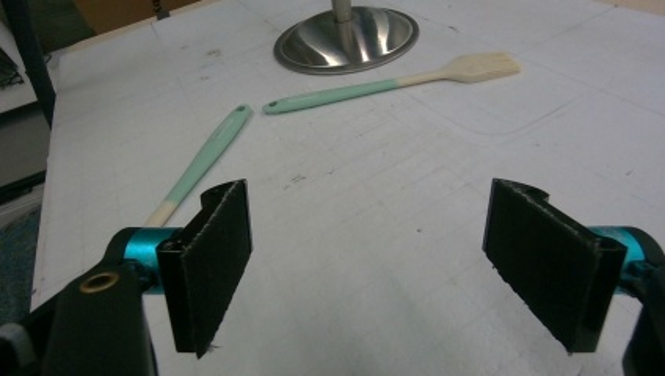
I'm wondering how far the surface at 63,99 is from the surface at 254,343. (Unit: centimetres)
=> Close to 36.3 centimeters.
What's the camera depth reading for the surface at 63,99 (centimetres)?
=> 35.8 centimeters.
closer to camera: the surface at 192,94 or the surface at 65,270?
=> The surface at 65,270 is nearer the lens.
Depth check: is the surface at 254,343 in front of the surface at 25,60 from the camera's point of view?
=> Yes
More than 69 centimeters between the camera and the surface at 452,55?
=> No
